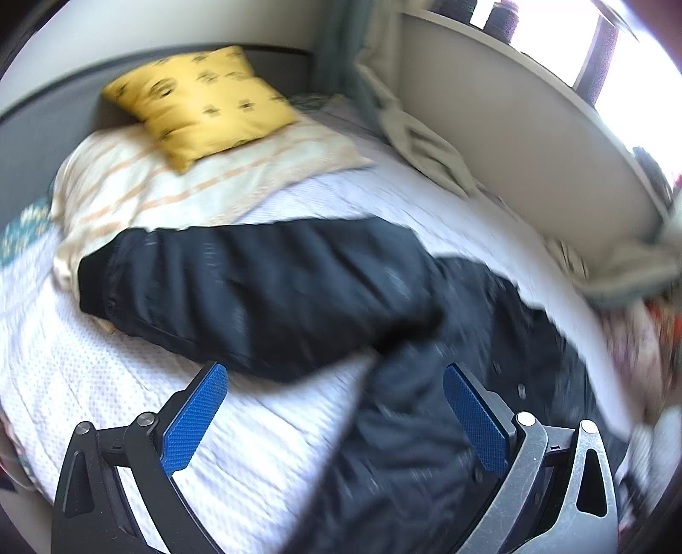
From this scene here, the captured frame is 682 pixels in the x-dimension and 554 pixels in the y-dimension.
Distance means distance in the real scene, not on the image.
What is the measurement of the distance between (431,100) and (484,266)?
650 millimetres

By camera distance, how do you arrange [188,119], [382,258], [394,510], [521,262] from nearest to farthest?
[394,510] < [382,258] < [188,119] < [521,262]

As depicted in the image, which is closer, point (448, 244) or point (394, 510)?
point (394, 510)

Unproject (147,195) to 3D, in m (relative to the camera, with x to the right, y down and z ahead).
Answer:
(-0.255, -0.128, 0.278)

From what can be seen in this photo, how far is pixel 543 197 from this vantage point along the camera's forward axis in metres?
0.658

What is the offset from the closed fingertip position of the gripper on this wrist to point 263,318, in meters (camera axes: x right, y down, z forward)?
(-0.058, -0.010, 0.082)

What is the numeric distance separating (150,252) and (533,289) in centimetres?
71.0

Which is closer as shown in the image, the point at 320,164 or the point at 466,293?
the point at 466,293

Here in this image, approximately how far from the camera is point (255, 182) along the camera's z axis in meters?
0.395

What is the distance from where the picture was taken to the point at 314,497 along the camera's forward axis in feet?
0.562

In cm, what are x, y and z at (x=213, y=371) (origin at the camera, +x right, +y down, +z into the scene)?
(-5.1, 3.6, 10.0)

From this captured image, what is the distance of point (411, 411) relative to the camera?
21.6cm

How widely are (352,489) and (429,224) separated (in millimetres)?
482

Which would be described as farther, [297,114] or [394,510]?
[297,114]

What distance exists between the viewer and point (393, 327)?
0.228 metres

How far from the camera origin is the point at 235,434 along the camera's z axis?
0.189m

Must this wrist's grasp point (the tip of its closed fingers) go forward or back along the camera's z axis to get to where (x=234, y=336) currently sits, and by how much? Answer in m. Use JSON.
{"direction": "forward", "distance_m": 0.074}

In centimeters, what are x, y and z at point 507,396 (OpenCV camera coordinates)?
(23.6, 14.6, 27.6)

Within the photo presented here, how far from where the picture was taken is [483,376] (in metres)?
0.280

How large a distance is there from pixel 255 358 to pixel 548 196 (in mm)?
1006

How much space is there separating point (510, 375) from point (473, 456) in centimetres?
15.4

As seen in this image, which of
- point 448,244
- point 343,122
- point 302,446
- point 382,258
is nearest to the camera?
point 302,446

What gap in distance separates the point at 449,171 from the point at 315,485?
2.599 feet

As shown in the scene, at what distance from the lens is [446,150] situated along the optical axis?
0.669 metres

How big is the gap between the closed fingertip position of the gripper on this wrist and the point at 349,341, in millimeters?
89

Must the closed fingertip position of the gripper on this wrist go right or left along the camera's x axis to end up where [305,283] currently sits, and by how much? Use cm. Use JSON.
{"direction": "left", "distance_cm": 2.4}

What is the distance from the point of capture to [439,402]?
0.232 m
